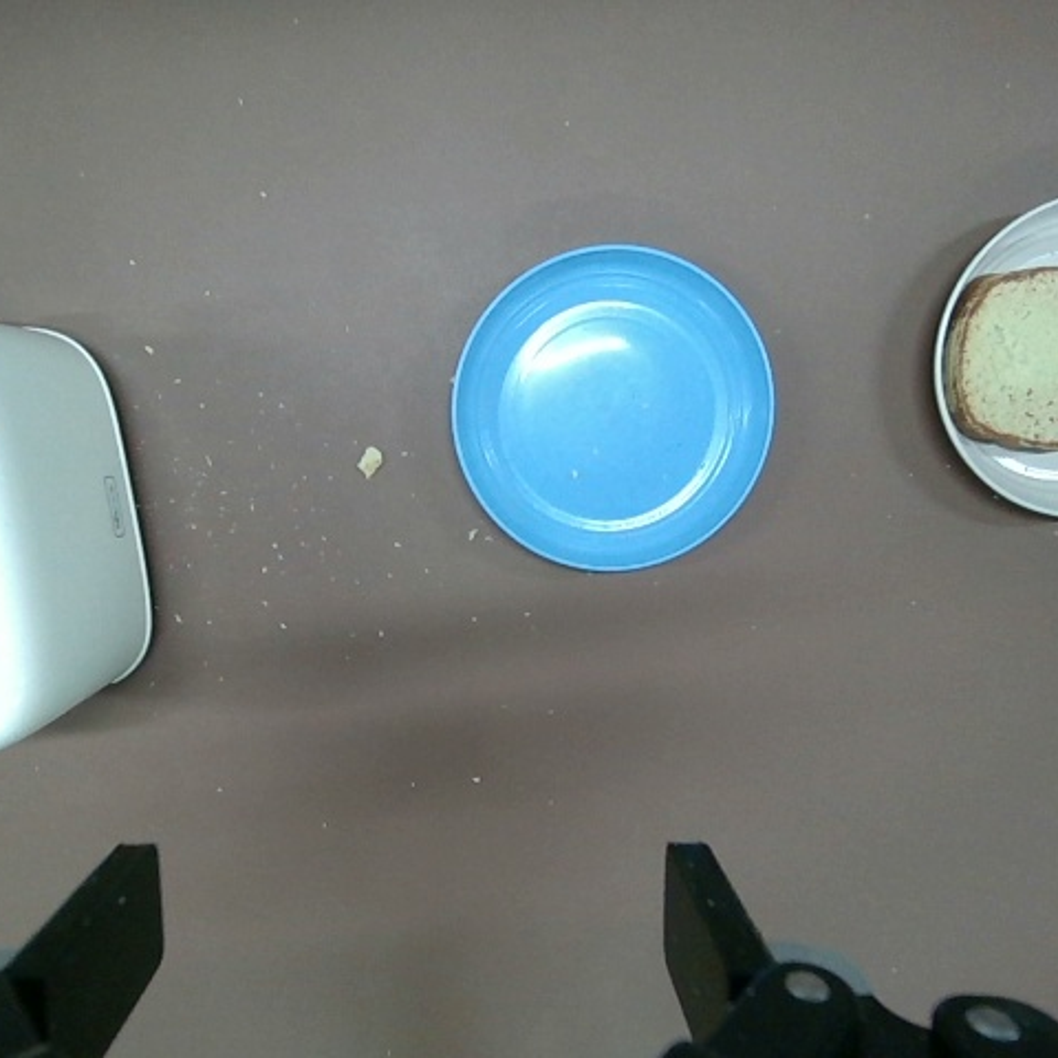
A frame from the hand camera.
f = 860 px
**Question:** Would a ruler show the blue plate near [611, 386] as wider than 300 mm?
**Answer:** no

